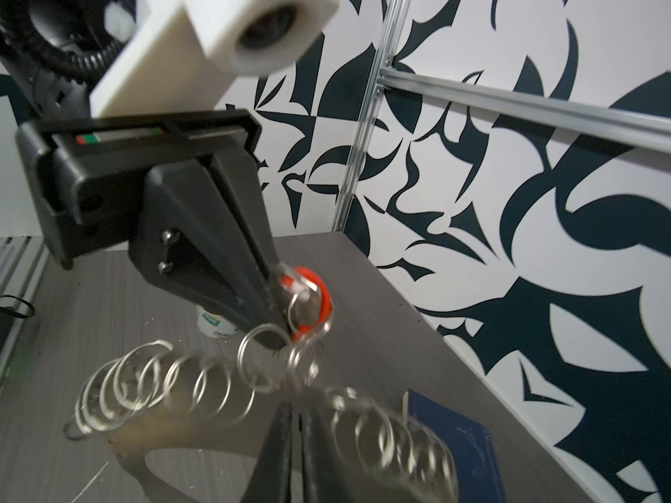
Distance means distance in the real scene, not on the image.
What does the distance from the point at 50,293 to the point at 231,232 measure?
0.564 m

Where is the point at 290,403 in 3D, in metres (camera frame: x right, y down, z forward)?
(-0.016, 0.050, 0.097)

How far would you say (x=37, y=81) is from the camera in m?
0.113

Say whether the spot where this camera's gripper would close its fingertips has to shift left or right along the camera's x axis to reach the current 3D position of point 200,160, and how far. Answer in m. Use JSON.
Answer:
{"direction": "left", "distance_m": 0.042}

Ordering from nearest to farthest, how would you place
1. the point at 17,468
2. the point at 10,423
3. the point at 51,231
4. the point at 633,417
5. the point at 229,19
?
1. the point at 229,19
2. the point at 51,231
3. the point at 17,468
4. the point at 10,423
5. the point at 633,417

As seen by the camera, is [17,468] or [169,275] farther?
[17,468]

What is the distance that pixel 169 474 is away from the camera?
297mm

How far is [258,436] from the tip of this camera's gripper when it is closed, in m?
0.017

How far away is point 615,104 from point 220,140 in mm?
520

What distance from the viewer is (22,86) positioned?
4.76 inches

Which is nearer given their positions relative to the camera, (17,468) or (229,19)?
(229,19)

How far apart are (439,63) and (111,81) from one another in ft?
2.191

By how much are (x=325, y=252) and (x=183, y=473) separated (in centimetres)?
54.0

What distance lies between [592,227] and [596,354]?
17.0 centimetres

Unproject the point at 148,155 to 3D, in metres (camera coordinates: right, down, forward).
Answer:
(-0.069, -0.033, 0.096)

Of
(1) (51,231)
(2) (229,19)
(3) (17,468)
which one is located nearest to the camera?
(2) (229,19)

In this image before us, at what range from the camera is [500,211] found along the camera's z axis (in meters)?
0.546

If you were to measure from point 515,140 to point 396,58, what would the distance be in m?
0.355

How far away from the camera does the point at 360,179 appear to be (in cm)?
84.5

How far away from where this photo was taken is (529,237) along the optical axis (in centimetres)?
51.3

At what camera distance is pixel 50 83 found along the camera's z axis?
11.1 cm

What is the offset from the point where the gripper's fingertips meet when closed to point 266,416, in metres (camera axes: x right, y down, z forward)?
(-0.011, 0.004, 0.004)

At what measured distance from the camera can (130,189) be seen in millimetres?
94

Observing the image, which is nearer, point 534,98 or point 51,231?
point 51,231

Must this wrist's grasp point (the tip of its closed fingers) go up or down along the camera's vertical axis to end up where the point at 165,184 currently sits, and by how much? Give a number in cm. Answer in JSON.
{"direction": "up", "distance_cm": 7.4}

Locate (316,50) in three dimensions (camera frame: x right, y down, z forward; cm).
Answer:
(-4.7, -42.5, 63.9)

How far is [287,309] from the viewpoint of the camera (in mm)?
113
